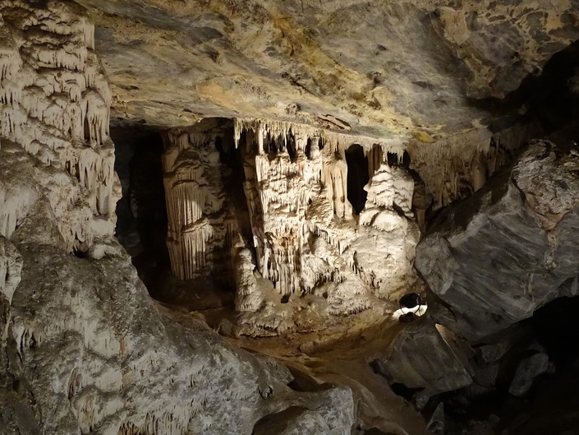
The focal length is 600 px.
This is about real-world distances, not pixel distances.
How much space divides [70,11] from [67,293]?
3.09 m

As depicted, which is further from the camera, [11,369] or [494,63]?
[494,63]

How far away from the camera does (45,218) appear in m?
5.41

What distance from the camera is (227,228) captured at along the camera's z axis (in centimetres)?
1249

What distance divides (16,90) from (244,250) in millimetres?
6517

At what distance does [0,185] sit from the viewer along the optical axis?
4878 mm

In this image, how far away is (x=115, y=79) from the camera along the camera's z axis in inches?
357

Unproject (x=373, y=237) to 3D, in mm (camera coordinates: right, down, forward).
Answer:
(1577, 374, 11278)

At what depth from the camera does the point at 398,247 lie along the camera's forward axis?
37.0ft

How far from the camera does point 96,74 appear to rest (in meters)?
6.49

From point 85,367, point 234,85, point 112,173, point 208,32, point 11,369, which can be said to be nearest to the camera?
point 11,369

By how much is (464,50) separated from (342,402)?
16.3ft

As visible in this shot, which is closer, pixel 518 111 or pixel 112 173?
pixel 112 173

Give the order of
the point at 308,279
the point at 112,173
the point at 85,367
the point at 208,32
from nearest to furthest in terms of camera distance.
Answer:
the point at 85,367 < the point at 112,173 < the point at 208,32 < the point at 308,279

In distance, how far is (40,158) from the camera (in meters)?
5.77

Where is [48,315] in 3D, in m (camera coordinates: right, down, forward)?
(-2.02, 0.82, 4.95)

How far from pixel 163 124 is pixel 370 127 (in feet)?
13.5

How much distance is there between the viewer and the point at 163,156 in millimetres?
12488

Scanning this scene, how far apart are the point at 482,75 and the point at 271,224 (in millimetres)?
4490

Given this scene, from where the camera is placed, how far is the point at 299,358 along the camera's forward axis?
9.38m

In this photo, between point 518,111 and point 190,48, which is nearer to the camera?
point 190,48

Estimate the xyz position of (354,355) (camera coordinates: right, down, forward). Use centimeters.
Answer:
(109, 232, 1001)

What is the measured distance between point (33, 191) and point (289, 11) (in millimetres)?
3837
